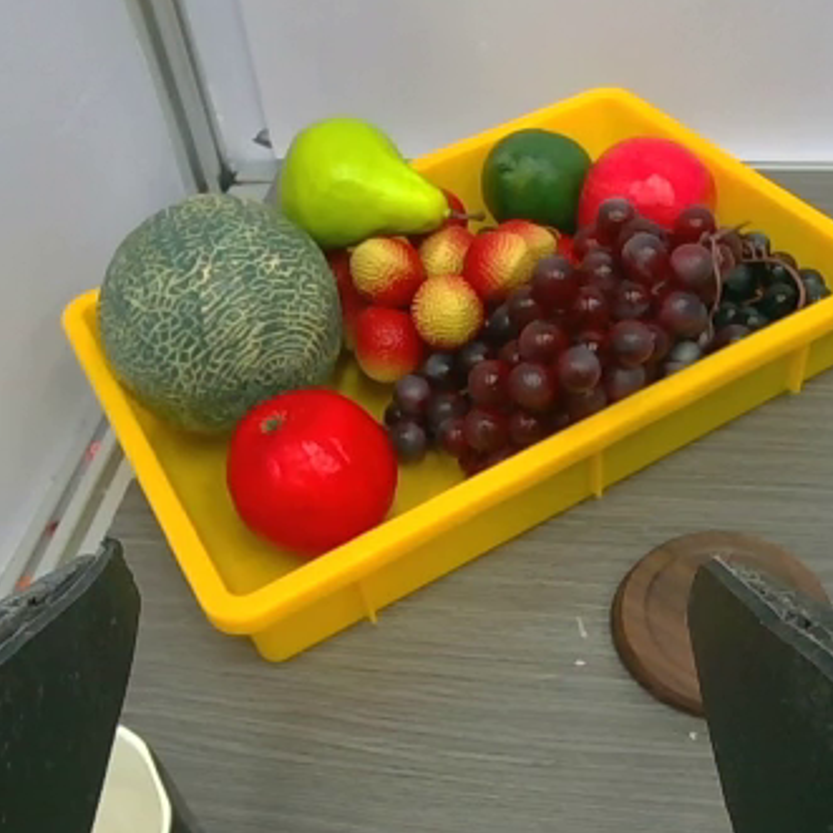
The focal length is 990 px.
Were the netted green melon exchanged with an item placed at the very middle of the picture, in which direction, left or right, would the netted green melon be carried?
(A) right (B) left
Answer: (A) right
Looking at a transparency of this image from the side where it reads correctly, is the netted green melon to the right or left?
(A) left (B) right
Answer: (A) left
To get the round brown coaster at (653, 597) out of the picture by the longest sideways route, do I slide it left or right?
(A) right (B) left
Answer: (B) left
